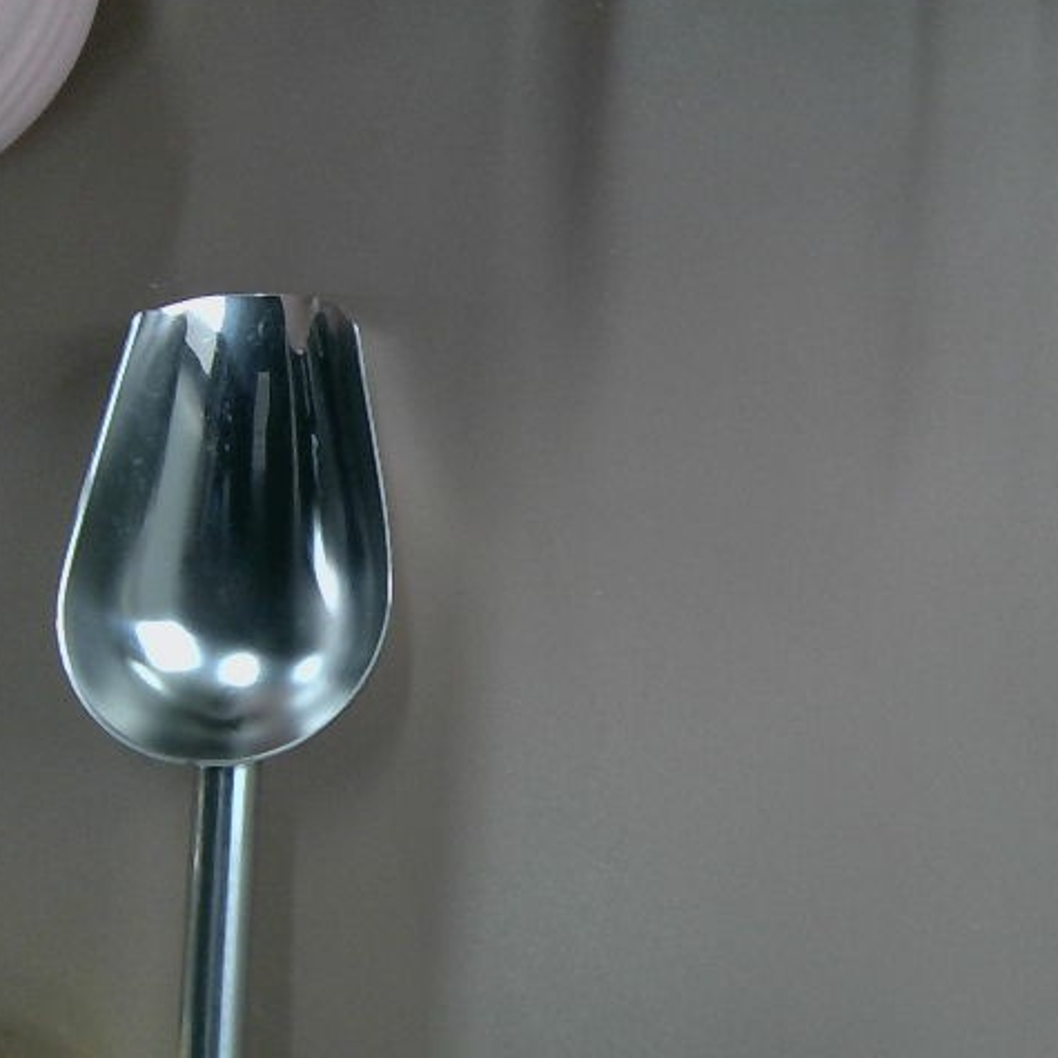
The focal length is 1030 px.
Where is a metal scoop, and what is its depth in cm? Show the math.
Location: (226, 584)
Edges: (58, 632), (348, 701)
Size in pixels = sqrt((348 - 58)^2 + (701 - 632)^2) = 298 px
True size ≈ 8.7 cm
Distance from the camera = focal length * true size / size in pixels = 1030 * 8.7 / 298 = 30.1 cm
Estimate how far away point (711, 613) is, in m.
0.354
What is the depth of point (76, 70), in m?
0.336
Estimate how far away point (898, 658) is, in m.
0.357
